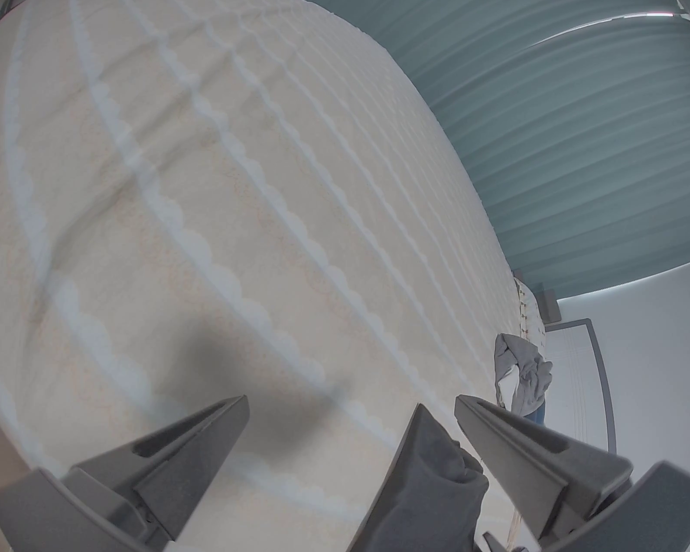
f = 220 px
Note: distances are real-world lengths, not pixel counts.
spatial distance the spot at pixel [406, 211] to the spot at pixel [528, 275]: 170.4 cm
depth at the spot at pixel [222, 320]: 12.5 cm
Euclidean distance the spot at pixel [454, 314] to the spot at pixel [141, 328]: 39.9 cm
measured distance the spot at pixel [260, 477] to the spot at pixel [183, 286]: 12.7 cm
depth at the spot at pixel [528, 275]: 142.7 cm
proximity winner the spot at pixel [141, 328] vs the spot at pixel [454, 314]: the spot at pixel [141, 328]
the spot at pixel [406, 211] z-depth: 33.5 cm
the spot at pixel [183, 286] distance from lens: 11.4 cm
